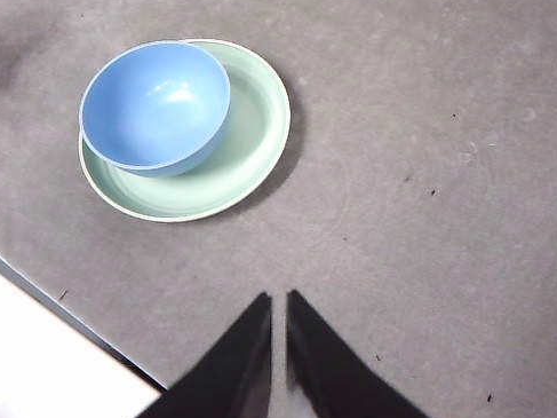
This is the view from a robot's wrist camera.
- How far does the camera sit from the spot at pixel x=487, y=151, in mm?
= 458
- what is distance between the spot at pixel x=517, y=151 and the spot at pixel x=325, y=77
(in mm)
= 191
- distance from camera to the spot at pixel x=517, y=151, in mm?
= 455
